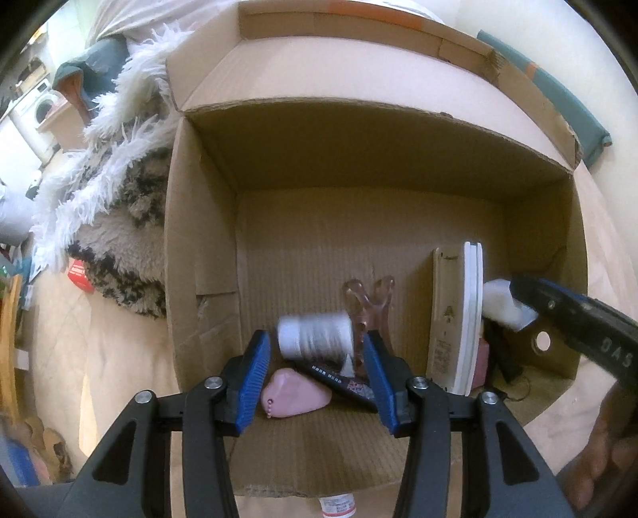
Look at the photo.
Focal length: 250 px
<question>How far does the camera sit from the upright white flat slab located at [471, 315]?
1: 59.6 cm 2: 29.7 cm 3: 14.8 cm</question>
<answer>3</answer>
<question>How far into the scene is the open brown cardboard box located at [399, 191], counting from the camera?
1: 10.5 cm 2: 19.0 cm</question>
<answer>2</answer>
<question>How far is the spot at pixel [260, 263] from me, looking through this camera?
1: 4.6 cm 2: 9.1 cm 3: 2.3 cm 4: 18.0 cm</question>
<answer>4</answer>
